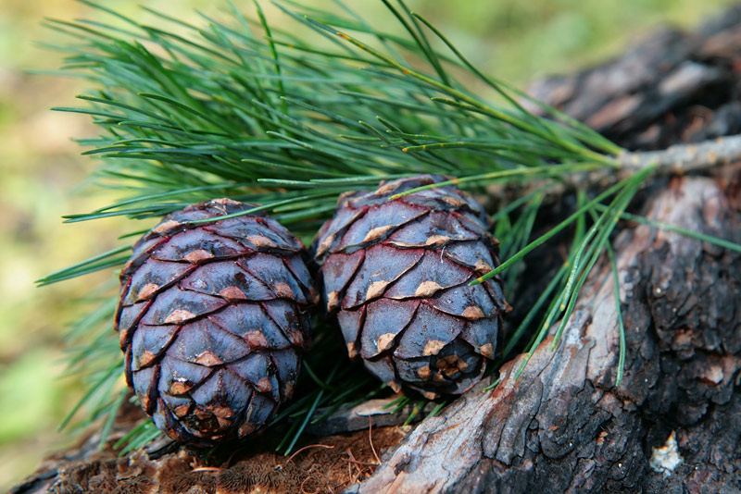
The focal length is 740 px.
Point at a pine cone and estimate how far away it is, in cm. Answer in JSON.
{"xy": [215, 321], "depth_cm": 21.5}
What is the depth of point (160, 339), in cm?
21.5
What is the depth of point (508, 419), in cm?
22.8
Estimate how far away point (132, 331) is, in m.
0.22
